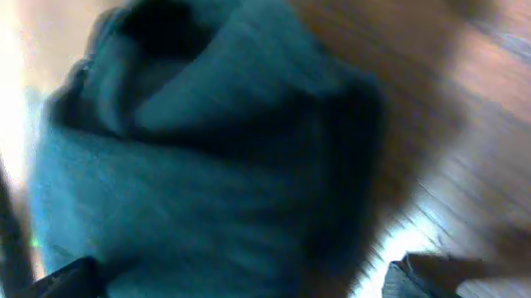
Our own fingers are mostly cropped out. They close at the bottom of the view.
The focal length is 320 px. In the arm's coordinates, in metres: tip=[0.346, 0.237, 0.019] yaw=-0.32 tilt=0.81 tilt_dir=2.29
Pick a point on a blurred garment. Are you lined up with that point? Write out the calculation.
Blurred garment: at (193, 189)
Spot straight below the gripper: (239, 286)
Offset right in the picture ~ -0.007 m
Offset up in the picture ~ 0.028 m
Picture right, in the arm's axes = (cos(yaw), sin(yaw)) = (cos(-0.32), sin(-0.32)) = (0.949, -0.315)
Picture up, in the arm's axes = (-sin(yaw), cos(yaw)) = (0.315, 0.949)
Move = offset right * picture right + offset up * picture up = -0.007 * (0.949, -0.315) + 0.028 * (0.315, 0.949) = (0.002, 0.029) m
Goal = tip + move = (0.346, 0.237) + (0.002, 0.029) = (0.348, 0.266) m
Length of the move = sqrt(0.002**2 + 0.029**2) = 0.029 m
Lined up (within 0.02 m)? 0.029 >= 0.02, so no
